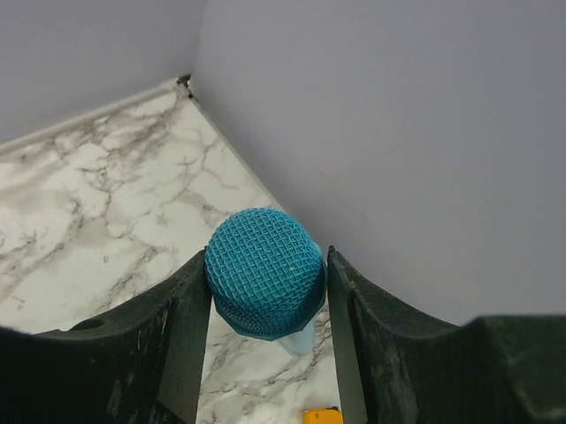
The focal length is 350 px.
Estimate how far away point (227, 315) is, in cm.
13.2
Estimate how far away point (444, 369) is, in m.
0.04
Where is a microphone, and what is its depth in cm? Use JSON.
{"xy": [263, 264], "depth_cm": 13.0}
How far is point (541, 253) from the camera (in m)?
0.31
